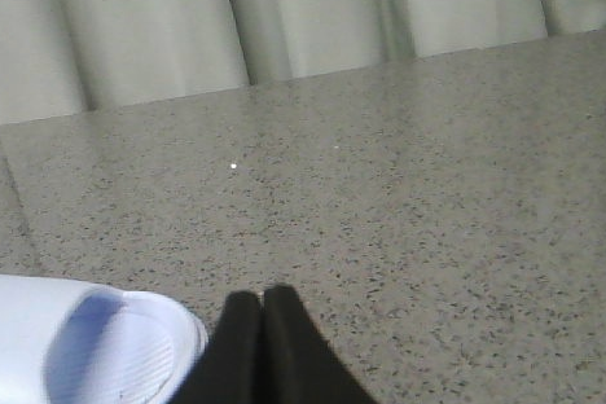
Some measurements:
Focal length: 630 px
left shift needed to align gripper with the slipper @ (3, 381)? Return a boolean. True
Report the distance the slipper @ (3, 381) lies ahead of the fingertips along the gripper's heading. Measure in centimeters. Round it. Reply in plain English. The approach depth from the fingertips to the slipper @ (3, 381) is about 7 centimeters.
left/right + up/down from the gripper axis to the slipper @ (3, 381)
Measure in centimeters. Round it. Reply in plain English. The in-plane displacement from the gripper axis to the slipper @ (3, 381) amounts to 8 centimeters left and 6 centimeters down.
